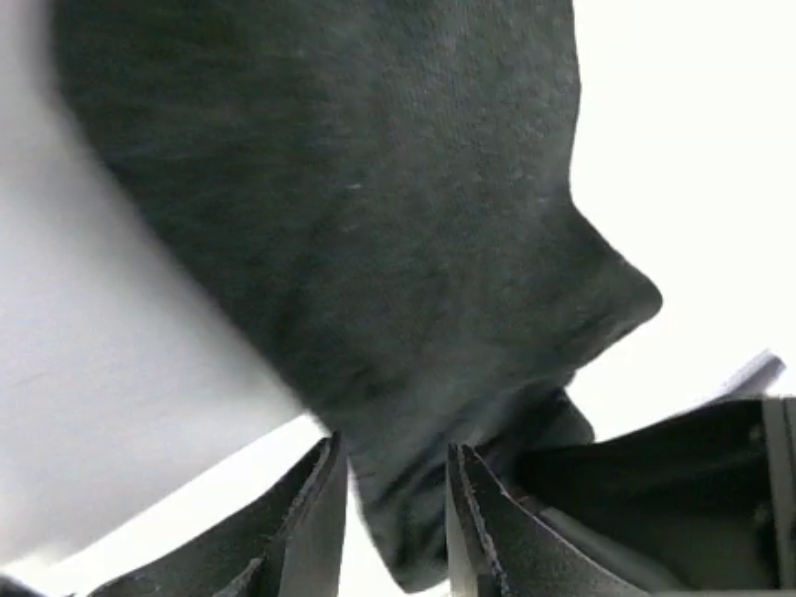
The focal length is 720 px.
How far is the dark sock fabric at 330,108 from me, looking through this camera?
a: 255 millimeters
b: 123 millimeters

b

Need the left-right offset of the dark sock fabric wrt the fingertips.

left 11 millimeters

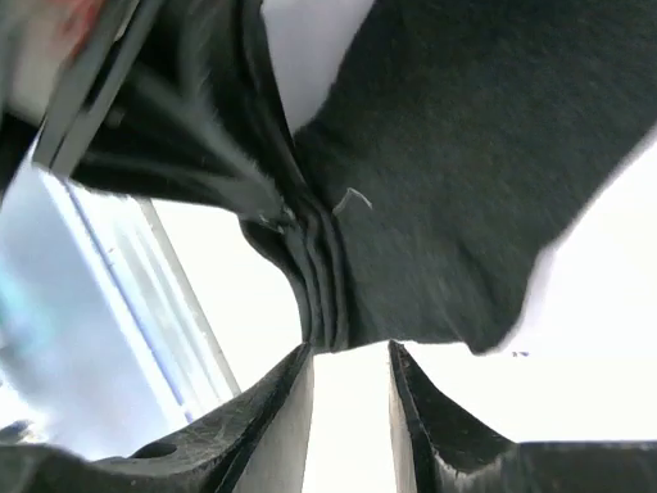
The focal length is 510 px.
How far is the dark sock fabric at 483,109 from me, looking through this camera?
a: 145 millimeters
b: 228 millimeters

a

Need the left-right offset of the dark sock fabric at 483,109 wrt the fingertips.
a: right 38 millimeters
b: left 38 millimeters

a

